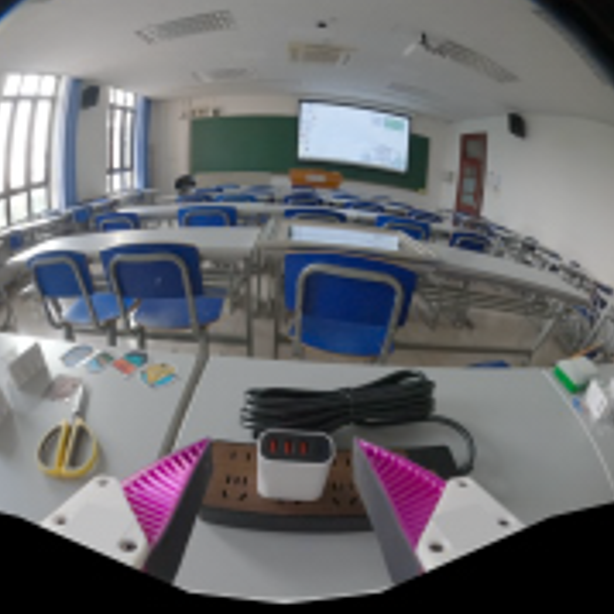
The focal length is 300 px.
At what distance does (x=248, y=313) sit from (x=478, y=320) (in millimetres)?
2246

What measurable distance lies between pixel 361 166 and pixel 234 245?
6133 mm

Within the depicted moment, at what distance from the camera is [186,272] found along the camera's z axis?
0.89 metres

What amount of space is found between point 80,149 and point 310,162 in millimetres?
4622

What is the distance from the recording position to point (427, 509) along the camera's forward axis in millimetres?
80

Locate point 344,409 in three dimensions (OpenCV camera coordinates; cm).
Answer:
(3.6, 9.5, 26.8)

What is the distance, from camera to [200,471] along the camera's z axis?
11.4 centimetres

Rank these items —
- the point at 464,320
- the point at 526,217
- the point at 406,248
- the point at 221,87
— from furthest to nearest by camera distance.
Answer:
the point at 221,87 → the point at 526,217 → the point at 464,320 → the point at 406,248

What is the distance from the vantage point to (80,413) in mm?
260

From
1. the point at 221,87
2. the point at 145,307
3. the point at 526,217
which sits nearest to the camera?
the point at 145,307

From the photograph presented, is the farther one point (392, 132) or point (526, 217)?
point (392, 132)

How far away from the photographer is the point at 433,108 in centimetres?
483.9

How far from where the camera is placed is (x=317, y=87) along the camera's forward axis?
4.85 meters

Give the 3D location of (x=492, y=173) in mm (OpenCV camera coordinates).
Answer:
(3614, -2653, 4517)

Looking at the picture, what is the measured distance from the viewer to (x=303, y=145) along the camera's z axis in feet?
19.20

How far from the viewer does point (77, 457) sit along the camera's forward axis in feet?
0.67

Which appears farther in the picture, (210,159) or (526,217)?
(210,159)

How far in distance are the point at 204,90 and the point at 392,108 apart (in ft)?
13.48

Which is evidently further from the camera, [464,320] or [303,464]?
[464,320]

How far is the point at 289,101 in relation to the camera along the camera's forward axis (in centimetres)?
541.0

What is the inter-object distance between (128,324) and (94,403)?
830 mm

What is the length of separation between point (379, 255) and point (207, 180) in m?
6.22

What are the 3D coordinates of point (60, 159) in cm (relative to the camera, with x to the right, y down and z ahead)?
(-345.7, -226.6, 273.3)
